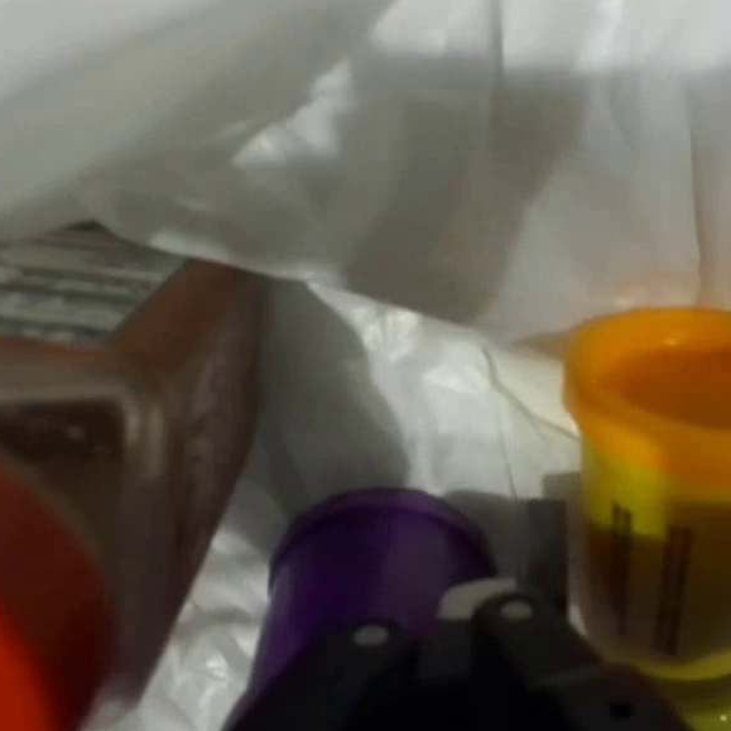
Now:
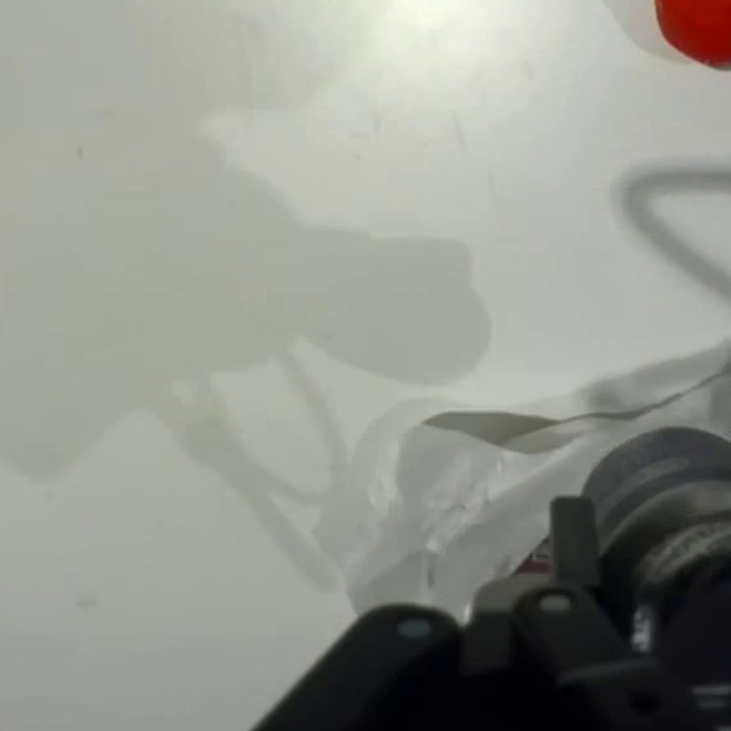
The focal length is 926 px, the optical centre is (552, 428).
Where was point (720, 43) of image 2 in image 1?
out of view
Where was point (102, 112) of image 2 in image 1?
out of view
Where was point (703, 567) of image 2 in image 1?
moved
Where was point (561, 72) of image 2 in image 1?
out of view
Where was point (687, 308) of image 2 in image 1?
out of view
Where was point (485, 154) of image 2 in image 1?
out of view
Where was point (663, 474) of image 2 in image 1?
moved
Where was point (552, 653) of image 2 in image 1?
on the gripper
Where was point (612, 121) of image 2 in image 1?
out of view
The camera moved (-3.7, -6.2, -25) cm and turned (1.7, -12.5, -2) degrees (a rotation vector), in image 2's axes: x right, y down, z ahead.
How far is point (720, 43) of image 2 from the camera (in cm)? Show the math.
In image 1: out of view, so can't triangulate
Depth ≈ 31.7 cm
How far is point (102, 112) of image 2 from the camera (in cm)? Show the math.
In image 1: out of view, so can't triangulate
Depth ≈ 38.0 cm
